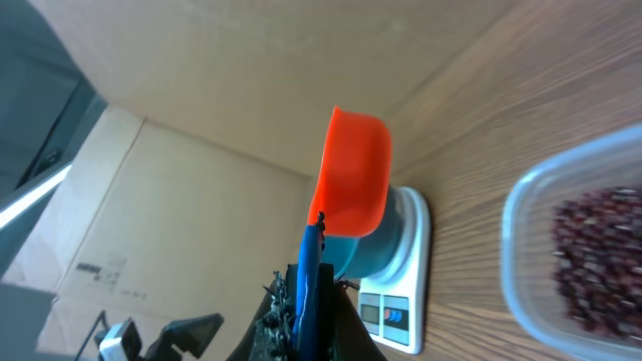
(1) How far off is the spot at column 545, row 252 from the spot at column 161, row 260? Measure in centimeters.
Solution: approx. 113.2 cm
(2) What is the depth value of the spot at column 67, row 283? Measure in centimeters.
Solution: approx. 99.7 cm
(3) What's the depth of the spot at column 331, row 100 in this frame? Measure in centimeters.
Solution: approx. 72.4 cm
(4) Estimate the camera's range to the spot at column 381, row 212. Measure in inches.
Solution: approx. 5.9 in
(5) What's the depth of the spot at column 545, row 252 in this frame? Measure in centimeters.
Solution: approx. 22.3 cm
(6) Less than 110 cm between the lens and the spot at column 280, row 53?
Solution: yes
